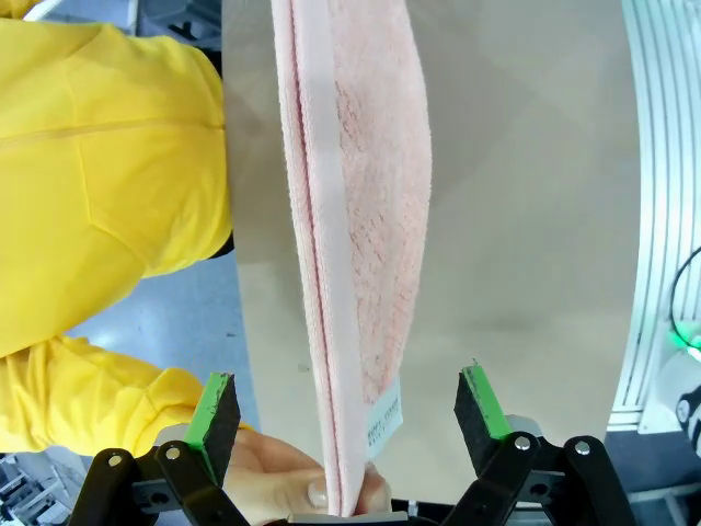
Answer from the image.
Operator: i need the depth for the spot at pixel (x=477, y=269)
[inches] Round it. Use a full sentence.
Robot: The camera is separated from the spot at pixel (x=477, y=269) by 20 in.
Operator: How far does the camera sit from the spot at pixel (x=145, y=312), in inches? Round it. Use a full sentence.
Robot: The estimated depth of the spot at pixel (x=145, y=312) from the camera is 75 in.
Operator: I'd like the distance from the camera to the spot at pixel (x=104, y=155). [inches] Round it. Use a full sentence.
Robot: The photo places the spot at pixel (x=104, y=155) at a depth of 16 in.
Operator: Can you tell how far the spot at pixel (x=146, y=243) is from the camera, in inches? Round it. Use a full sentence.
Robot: The camera sees the spot at pixel (x=146, y=243) at a depth of 19 in.
